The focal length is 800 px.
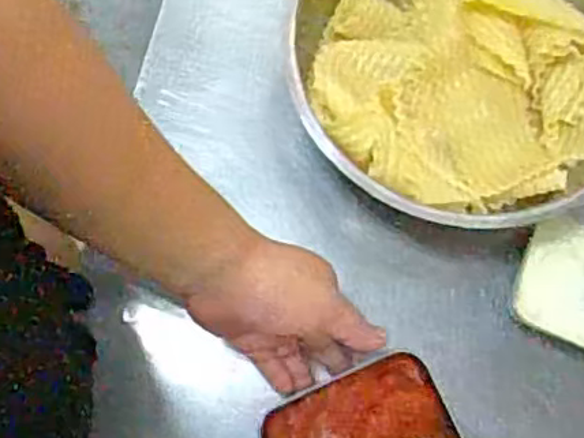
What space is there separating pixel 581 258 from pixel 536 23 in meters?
0.182

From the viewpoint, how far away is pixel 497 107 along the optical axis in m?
0.642

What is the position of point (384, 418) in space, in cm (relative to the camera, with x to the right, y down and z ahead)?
(6.3, 13.8, 57.2)

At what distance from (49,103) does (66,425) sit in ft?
0.537

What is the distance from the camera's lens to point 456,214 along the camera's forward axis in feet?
1.840

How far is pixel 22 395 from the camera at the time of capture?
399 mm

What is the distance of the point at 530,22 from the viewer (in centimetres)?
62.7

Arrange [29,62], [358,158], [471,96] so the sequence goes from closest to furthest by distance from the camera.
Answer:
[29,62], [358,158], [471,96]

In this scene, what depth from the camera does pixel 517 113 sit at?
0.643 meters

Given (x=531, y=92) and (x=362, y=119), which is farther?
(x=531, y=92)

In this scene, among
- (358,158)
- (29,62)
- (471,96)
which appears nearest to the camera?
(29,62)

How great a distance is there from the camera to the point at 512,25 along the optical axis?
0.630 metres

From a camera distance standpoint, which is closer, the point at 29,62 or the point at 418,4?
the point at 29,62

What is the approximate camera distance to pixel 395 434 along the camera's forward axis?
22.46 inches

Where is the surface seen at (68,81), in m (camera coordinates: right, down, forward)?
(-0.110, -0.068, 0.388)

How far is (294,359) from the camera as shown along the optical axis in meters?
0.570

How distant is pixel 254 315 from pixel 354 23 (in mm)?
272

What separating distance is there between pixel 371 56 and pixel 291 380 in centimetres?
26.1

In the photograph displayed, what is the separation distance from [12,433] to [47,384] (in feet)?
0.093

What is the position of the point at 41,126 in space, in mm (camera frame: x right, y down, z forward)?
(-124, -46, 388)

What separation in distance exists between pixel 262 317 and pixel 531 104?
0.295 m

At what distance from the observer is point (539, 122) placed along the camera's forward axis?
644 millimetres
